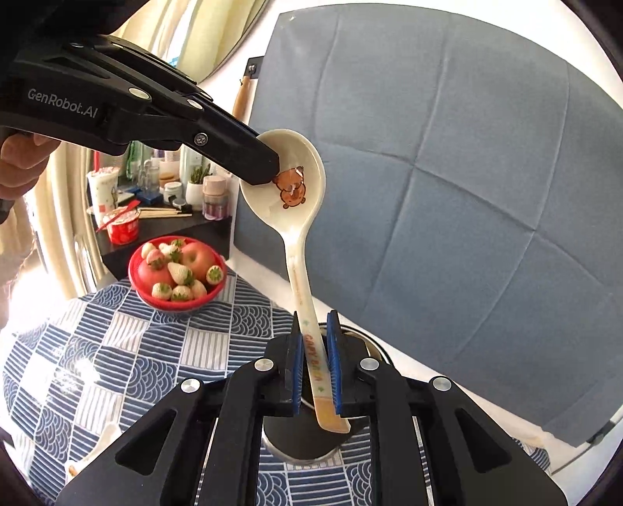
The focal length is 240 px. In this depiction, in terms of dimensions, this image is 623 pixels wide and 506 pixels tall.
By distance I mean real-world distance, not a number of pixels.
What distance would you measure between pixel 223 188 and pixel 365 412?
1.898ft

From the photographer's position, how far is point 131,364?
25.8cm

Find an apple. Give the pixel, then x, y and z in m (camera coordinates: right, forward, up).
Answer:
[153,274], at (-0.249, 0.322, -0.024)

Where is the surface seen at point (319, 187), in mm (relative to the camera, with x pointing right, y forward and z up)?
(4, 101, 31)

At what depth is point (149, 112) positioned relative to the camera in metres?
0.046

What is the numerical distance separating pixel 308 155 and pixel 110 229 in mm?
490

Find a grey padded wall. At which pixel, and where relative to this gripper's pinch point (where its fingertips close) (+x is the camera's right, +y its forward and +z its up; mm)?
[447, 175], offset (192, 155, 155)

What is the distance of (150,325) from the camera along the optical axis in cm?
33.3

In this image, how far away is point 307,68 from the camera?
0.351 metres

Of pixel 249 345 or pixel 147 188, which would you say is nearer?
pixel 249 345

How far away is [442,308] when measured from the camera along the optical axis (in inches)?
13.45

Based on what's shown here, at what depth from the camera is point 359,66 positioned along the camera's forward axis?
298mm

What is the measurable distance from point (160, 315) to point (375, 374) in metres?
0.411

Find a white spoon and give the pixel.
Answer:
(104, 440)

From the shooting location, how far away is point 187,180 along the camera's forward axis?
0.597 m

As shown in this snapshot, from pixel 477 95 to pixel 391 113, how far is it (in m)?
0.142

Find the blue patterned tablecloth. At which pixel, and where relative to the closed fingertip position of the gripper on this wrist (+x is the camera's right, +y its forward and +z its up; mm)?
(116,350), offset (-305, 134, -107)

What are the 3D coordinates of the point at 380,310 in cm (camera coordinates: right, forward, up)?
(12.7, 41.6, -9.3)

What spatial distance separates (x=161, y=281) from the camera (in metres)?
0.323

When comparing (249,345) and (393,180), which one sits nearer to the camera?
(393,180)

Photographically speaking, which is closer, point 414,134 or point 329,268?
point 414,134

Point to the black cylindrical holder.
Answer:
(307,440)

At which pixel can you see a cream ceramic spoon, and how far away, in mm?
[300,202], 106 mm
